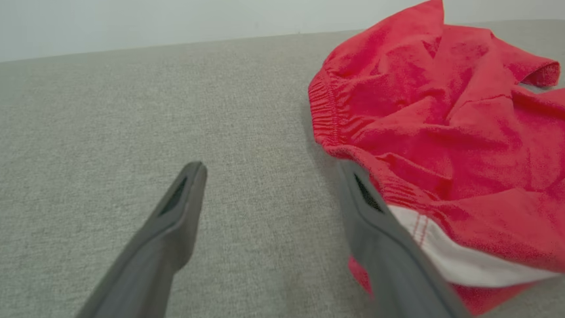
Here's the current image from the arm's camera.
Q1. Is the spot at (282,189) more in the foreground than the spot at (293,299)? Write 1 for yes and 0 for no.
A1. 0

Q2. Please tell me the depth of the spot at (217,163) as seen from the camera.
A2. Estimated at 20.4 cm.

Q3. Looking at this photo, is the spot at (145,2) or the spot at (81,153) farther from where the picture was taken?
A3. Probably the spot at (145,2).

Q4. Order the spot at (225,49) and the spot at (33,158) by distance to the camera: which is closest?
A4. It looks like the spot at (33,158) is nearer.

Q5. how far is it the spot at (225,49) to the spot at (81,153)
A5. approx 18.9 cm

